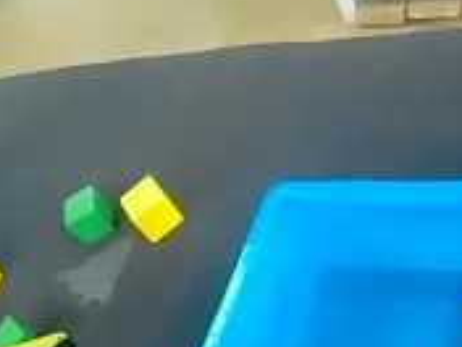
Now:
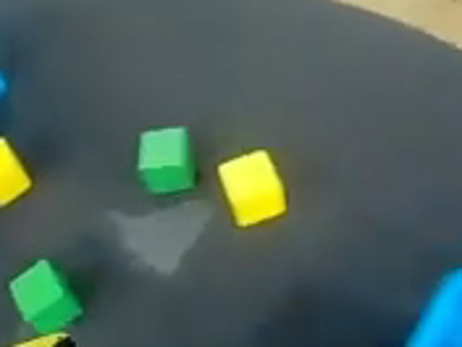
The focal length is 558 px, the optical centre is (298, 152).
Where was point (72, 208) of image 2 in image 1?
[33, 281]
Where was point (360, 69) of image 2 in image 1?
[231, 91]
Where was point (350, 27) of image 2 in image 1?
[219, 64]
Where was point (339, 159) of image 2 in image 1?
[222, 163]
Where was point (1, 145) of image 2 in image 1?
out of view
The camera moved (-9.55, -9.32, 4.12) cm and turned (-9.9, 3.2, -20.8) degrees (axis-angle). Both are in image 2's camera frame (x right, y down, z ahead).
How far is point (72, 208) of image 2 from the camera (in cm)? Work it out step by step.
In image 1: (33, 281)
Lens distortion: too large to triangulate
Estimated depth ≈ 37.0 cm
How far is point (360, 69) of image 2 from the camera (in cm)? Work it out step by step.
In image 1: (231, 91)
Lens distortion: small
Without the rotation = (231, 91) rotated by (9.9, -3.2, 20.8) degrees = (242, -35)
Shift in x = 242 - 360 = -118 px
Pixels from centre = 242 - 298 = -56 px
Depth = (focal length · move right - pixels from centre · move ahead) / shift = (558 · (-9.55) - (-56) · 4.12) / (-118) = (-5328.9 - (-230.72)) / (-118) = -5098.18 / (-118) = 43.2 cm
